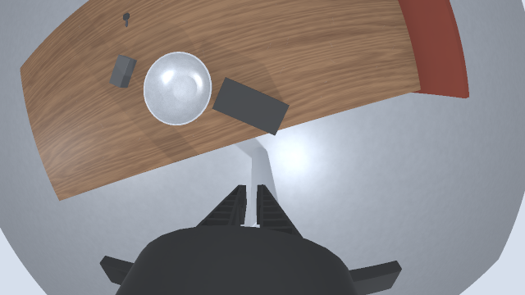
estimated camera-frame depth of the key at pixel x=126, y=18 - 38.3 cm
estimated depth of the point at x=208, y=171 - 121.3 cm
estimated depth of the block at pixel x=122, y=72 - 39.0 cm
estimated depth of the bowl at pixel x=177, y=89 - 43.9 cm
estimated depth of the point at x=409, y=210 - 137.4 cm
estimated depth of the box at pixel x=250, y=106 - 39.5 cm
